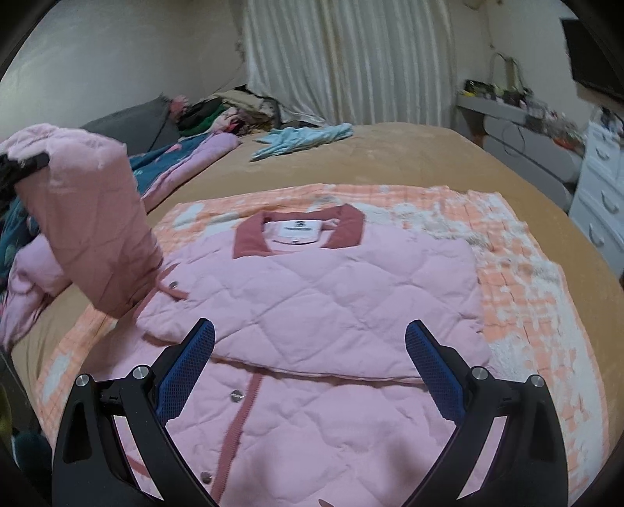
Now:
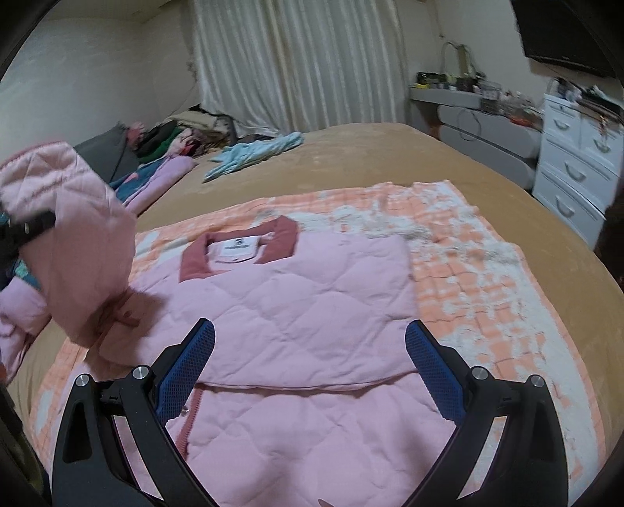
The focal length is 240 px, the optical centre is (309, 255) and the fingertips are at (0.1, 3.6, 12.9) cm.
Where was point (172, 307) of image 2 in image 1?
[229, 283]
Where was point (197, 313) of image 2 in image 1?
[261, 292]
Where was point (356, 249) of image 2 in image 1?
[427, 246]
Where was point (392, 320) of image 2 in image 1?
[463, 319]
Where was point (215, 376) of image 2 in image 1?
[284, 361]
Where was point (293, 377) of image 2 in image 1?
[370, 367]
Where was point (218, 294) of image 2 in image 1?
[286, 275]
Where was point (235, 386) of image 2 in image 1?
[306, 373]
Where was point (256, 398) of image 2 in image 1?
[326, 387]
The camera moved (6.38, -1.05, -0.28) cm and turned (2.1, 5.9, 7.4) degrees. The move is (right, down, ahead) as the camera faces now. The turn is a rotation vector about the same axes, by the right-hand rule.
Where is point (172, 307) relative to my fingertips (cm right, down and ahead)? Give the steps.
Match in image 1: (229, 283)
Lens distortion: too large to triangulate
Estimated depth ≈ 28.9 cm
Right of the camera ≈ -19.2 cm
Down from the camera ≈ 7.2 cm
From the fingertips = (right, down, depth) - fingertips = (-19.2, 7.2, 28.9) - (0.1, 3.6, 12.9) = (-19.3, 3.6, 16.0) cm
Would closing now pinch that exact spot? no
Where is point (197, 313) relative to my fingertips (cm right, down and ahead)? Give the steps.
Match in image 1: (261, 292)
Lens distortion: too large to triangulate
Estimated depth ≈ 27.2 cm
Right of the camera ≈ -14.2 cm
Down from the camera ≈ 7.2 cm
From the fingertips = (right, down, depth) - fingertips = (-14.2, 7.2, 27.2) - (0.1, 3.6, 12.9) = (-14.3, 3.6, 14.3) cm
Would closing now pinch that exact spot? no
